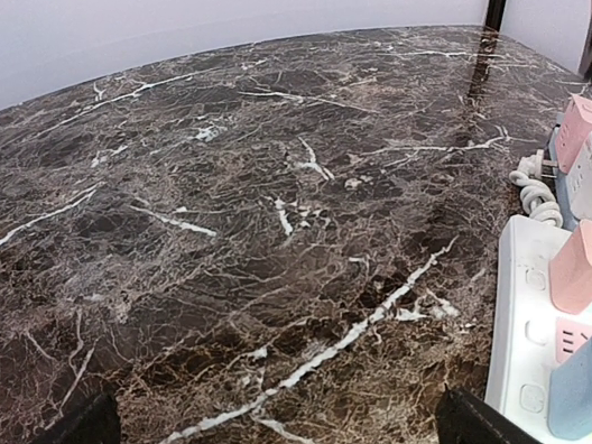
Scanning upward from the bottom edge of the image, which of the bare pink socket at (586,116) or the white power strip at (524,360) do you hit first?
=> the white power strip
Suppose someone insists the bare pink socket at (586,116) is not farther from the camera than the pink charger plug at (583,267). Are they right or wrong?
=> wrong
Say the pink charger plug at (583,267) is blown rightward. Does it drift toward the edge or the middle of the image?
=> the edge
